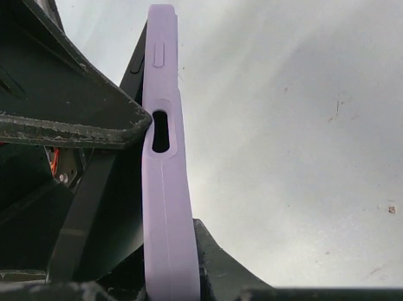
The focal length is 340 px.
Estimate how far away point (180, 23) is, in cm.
32.2
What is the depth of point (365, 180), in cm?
19.8
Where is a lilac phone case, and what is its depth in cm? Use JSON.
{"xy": [163, 194], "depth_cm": 9.0}
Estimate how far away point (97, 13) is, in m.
0.45
